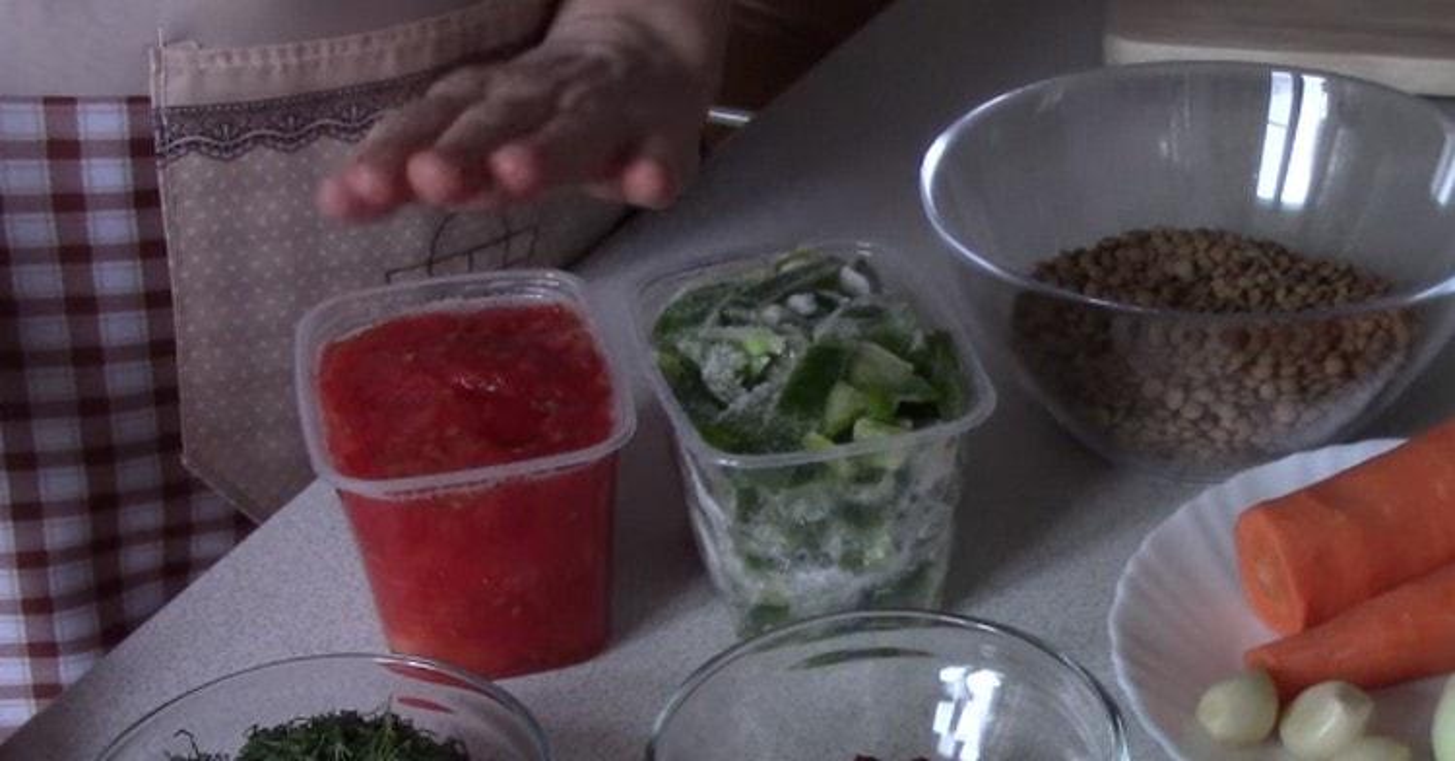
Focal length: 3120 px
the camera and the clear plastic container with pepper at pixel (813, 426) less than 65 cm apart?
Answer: No.
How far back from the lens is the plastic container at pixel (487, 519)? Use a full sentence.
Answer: The plastic container at pixel (487, 519) lies at roughly 98.1 cm from the camera.
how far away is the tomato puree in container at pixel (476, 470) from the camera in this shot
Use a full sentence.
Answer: From the viewpoint of this photo, the tomato puree in container at pixel (476, 470) is 97.4 cm away.
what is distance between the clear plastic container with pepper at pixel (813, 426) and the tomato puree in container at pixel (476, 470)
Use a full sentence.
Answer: The vector from the clear plastic container with pepper at pixel (813, 426) to the tomato puree in container at pixel (476, 470) has a length of 11.0 cm.
